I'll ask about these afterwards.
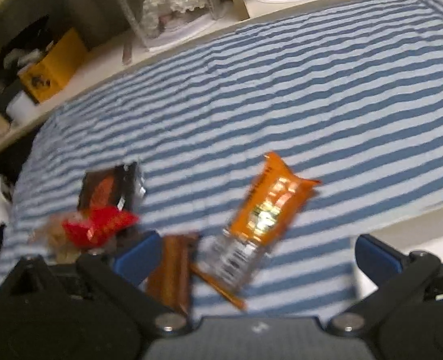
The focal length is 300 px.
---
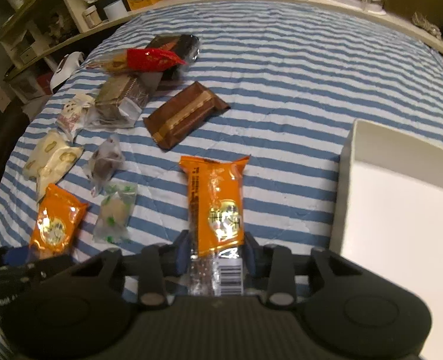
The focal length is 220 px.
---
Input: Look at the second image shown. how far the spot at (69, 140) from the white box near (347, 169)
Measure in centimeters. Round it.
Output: 31 centimeters
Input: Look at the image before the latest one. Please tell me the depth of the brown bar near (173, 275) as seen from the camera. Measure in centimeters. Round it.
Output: 25 centimeters
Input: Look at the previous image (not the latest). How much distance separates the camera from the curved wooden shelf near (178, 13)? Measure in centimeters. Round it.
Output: 46 centimeters
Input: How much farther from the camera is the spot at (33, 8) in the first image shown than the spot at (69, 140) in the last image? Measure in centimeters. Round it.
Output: 39 centimeters
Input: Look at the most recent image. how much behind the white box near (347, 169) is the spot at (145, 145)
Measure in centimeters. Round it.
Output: 7 centimeters
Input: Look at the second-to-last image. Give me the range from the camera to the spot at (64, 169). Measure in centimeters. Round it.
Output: 40 centimeters
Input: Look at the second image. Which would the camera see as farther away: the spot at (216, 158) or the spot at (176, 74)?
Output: the spot at (176, 74)
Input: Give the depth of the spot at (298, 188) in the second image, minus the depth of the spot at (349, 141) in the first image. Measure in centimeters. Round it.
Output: -9 centimeters
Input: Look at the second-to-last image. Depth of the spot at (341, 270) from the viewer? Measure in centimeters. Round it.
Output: 22 centimeters
